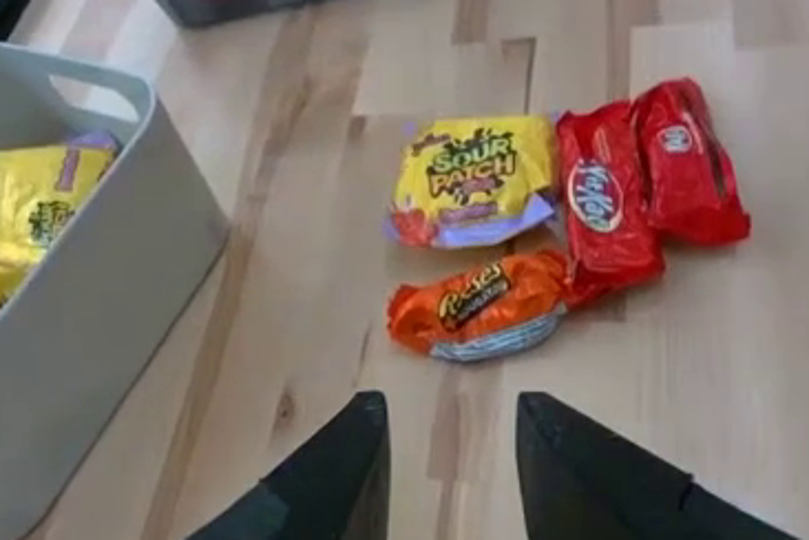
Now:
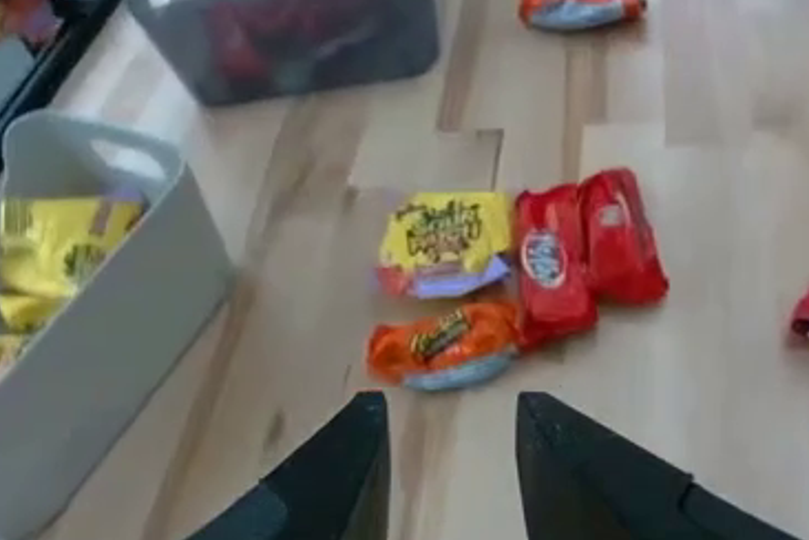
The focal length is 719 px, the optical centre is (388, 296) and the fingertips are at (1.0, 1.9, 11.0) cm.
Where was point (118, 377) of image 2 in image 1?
[99, 357]
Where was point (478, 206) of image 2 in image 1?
[511, 134]
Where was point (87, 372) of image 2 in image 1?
[60, 357]
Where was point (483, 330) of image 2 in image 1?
[527, 289]
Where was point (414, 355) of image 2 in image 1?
[444, 320]
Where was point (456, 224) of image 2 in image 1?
[486, 157]
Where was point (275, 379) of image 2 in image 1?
[282, 351]
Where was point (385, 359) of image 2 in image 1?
[410, 325]
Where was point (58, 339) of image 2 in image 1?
[23, 317]
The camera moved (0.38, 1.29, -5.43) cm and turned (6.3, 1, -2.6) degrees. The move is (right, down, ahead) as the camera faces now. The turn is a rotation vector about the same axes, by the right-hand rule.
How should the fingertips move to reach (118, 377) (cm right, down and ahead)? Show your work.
Match in image 1: (99, 357)
Lens distortion: small
Without the rotation = (99, 357) rotated by (-6.3, -1, 2.6) degrees = (76, 425)
Shift in y = 425 − 377 = 48 px
Pixels from centre = 425 − 296 = 129 px
Depth = (focal length × move down − pixels from centre × move ahead) / shift = (719 × 1.29 − 129 × (-5.43)) / 48 = (927.51 − (-700.47)) / 48 = 1627.98 / 48 = 33.9 cm
Right of the camera = (x − centre x) × depth / focal length = (118 − 388) × 33.9 / 719 = -12.7 cm
Down from the camera = (y − centre y) × depth / focal length = (377 − 296) × 33.9 / 719 = 3.8 cm
From the fingertips = (right, down, depth) − fingertips = (-12.7, 3.8, 33.9) − (1.0, 1.9, 11.0) = (-13.7, 1.9, 22.9) cm
Would closing now pinch that exact spot? no
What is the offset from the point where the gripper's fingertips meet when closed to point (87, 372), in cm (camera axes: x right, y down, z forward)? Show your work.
Match in image 1: (60, 357)
Lens distortion: small
Without the rotation = (60, 357) rotated by (-6.3, -1, 2.6) degrees = (36, 423)
Shift in x = 36 − 87 = -51 px
Pixels from centre = 36 − 388 = -352 px
Depth = (focal length × move right − pixels from centre × move ahead) / shift = (719 × 0.38 − (-352) × (-5.43)) / (-51) = (273.22 − 1911.36) / (-51) = -1638.14 / (-51) = 32.1 cm
Right of the camera = (x − centre x) × depth / focal length = (87 − 388) × 32.1 / 719 = -13.4 cm
Down from the camera = (y − centre y) × depth / focal length = (372 − 296) × 32.1 / 719 = 3.4 cm
From the fingertips = (right, down, depth) − fingertips = (-13.4, 3.4, 32.1) − (1.0, 1.9, 11.0) = (-14.4, 1.5, 21.1) cm
Would closing now pinch that exact spot? no
